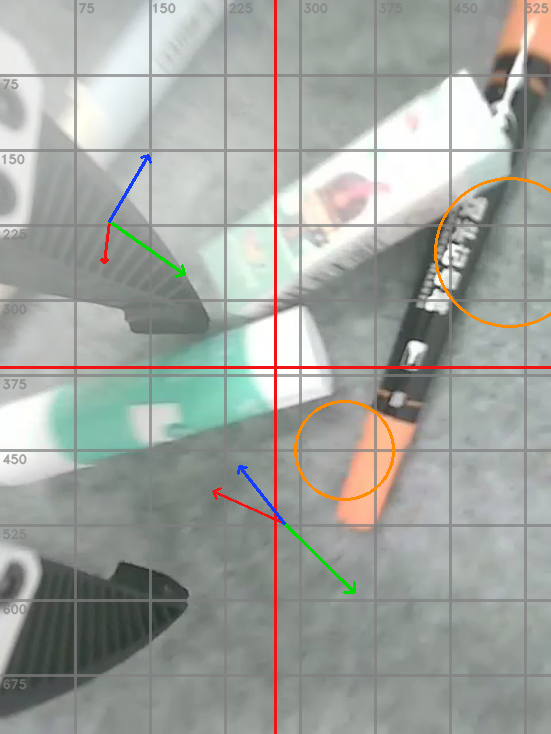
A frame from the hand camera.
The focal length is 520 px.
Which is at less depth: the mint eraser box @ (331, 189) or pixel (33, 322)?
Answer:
mint eraser box @ (331, 189)
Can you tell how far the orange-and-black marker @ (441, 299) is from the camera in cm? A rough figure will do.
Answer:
11
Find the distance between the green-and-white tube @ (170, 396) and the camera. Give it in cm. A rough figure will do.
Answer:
11
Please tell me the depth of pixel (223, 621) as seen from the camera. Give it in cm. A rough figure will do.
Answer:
13
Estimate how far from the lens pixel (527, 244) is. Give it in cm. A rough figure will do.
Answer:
11
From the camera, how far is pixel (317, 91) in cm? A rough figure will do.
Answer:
12
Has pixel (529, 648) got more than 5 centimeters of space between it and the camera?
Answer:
yes
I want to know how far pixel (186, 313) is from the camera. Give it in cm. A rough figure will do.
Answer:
11
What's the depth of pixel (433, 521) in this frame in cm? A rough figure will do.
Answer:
11
